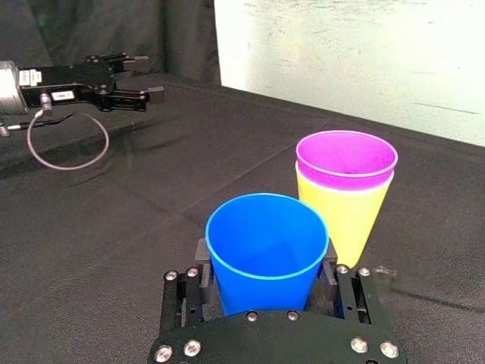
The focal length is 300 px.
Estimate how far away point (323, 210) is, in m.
0.190
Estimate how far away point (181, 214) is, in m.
0.299
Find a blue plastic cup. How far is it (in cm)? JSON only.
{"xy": [267, 239], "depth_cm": 19.5}
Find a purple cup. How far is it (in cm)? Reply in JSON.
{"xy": [339, 159], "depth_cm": 22.9}
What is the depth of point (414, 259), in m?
0.233
